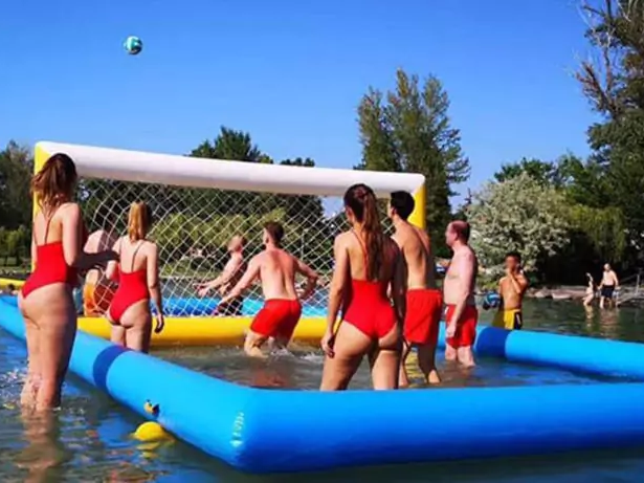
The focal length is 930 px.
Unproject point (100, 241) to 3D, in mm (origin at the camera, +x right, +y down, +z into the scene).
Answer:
(-2083, 0, 8676)

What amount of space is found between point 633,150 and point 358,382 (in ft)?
82.6

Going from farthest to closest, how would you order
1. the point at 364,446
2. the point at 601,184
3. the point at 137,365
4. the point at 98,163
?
the point at 601,184 → the point at 98,163 → the point at 137,365 → the point at 364,446

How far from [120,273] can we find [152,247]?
34 cm

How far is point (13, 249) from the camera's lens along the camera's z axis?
48621 mm

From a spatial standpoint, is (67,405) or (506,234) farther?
(506,234)

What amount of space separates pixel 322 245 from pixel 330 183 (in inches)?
83.1

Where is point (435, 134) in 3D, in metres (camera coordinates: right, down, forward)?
(5.72, -5.41, 47.57)

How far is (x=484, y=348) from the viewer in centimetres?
1002

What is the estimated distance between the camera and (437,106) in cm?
4761

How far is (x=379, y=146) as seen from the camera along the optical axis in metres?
47.3

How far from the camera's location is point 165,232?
13.6 m

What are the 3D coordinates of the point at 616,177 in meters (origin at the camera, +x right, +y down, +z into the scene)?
(10.54, -2.29, 33.96)

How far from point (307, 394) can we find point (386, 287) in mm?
958

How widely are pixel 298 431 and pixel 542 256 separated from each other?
26.6m

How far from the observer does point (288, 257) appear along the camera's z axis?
916cm

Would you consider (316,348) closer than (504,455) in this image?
No

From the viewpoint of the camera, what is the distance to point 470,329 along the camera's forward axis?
874 centimetres

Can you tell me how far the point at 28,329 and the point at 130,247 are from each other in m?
1.89

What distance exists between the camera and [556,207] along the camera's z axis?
3021 centimetres

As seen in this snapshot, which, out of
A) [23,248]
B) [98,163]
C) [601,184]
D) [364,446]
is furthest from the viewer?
[23,248]

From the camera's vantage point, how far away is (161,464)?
479cm

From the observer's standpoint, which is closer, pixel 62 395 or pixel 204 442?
pixel 204 442
